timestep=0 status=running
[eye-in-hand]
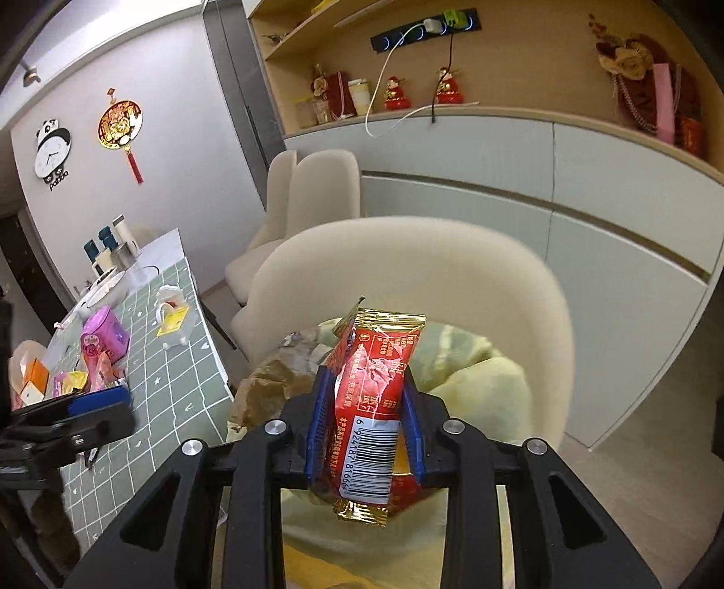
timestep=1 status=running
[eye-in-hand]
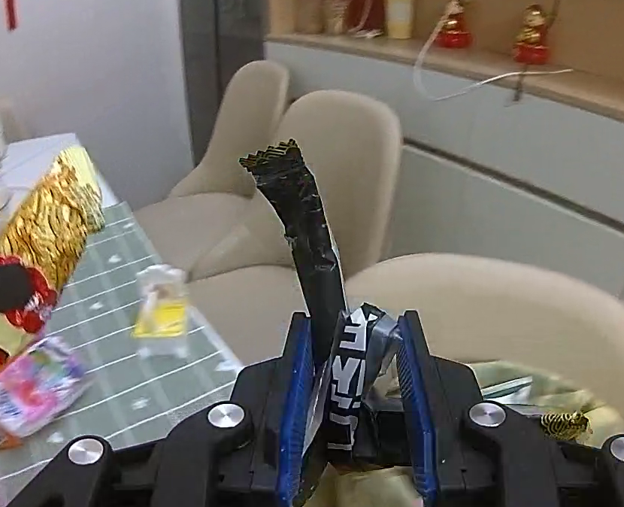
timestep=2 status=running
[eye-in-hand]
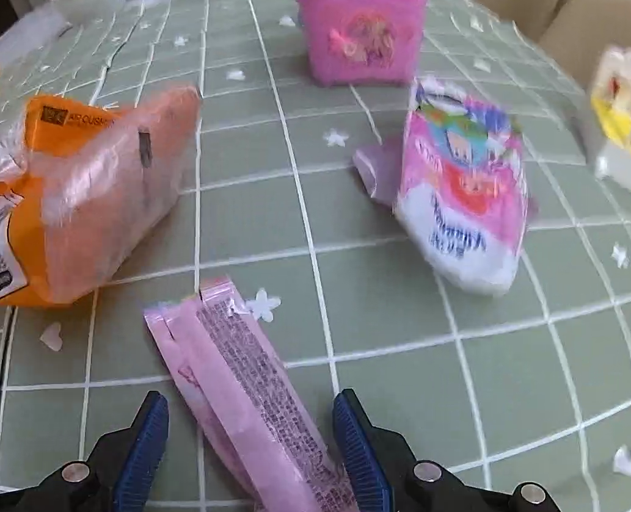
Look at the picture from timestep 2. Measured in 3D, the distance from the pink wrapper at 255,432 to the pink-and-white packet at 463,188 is 12.1 centimetres.
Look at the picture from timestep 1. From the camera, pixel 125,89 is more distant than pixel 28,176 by 106.2 centimetres.
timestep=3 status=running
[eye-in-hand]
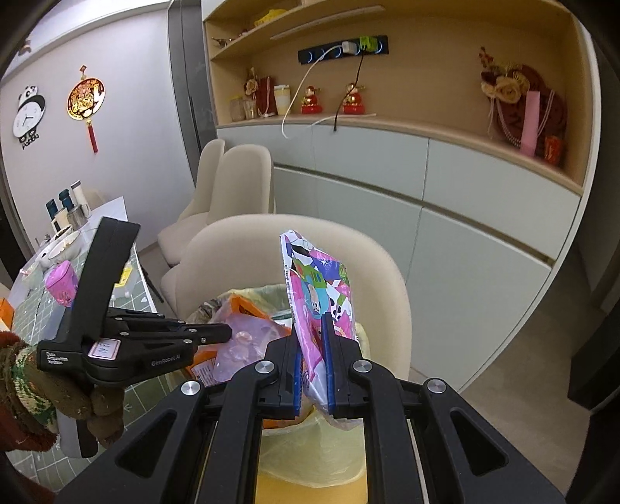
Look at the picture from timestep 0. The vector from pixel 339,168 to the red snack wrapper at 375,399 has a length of 77.7 centimetres.
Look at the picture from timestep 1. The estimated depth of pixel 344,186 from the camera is 98.4 centimetres.
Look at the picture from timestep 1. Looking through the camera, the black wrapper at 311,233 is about 11.4 centimetres away.
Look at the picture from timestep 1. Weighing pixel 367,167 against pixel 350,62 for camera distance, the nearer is pixel 367,167.
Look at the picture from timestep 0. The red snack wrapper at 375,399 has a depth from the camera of 9.7 centimetres.
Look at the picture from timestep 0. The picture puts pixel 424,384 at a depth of 22.8 centimetres.
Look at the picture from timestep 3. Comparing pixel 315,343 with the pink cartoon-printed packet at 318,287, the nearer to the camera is pixel 315,343.
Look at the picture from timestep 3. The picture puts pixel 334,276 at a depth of 15.0 centimetres.
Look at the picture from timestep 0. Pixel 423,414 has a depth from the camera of 8.4 centimetres.
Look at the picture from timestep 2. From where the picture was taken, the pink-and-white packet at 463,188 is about 14.6 centimetres away.
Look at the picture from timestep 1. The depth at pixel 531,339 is 40.1 centimetres.
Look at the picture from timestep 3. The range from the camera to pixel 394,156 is 59.1 centimetres.
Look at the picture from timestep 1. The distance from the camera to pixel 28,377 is 39.9 centimetres.
